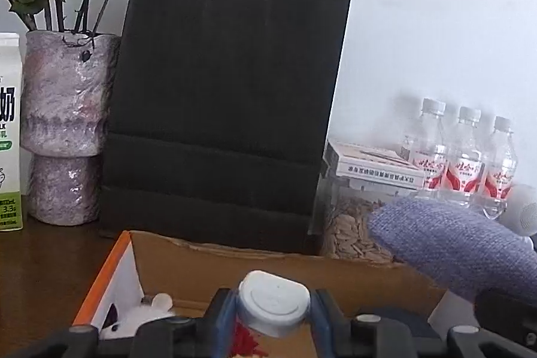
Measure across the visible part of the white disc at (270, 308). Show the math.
Actual span ≈ 2.1 cm
Edges: (262, 334), (281, 276)
Span in pixels = √((281 - 262)² + (334 - 276)²) = 61 px
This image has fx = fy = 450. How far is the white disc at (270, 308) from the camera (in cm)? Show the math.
Depth = focal length × actual span / span in pixels = 450 × 2.1 / 61 = 15.5 cm
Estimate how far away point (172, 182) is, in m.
0.517
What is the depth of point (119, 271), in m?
0.340
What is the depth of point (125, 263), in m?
0.357
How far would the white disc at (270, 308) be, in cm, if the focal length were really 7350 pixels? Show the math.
Depth = focal length × actual span / span in pixels = 7350 × 2.1 / 61 = 253.0 cm
